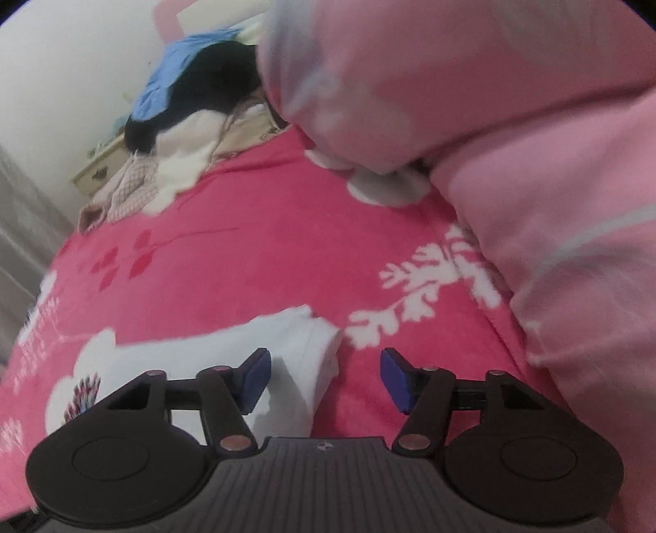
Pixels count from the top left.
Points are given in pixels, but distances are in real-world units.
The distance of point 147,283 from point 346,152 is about 268mm.
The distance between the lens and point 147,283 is 322mm.
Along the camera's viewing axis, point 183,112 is 423mm out.
